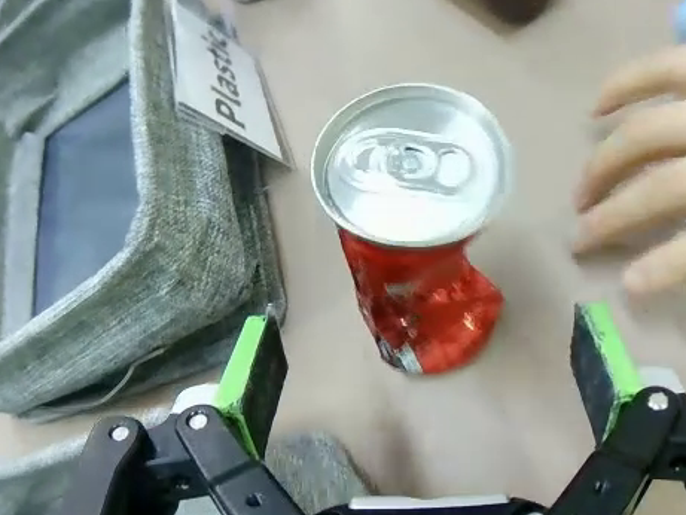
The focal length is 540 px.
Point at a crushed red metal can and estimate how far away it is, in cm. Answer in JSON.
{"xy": [412, 161], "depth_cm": 14.2}
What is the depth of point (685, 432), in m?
0.09
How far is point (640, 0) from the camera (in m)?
0.30
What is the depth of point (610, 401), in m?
0.10
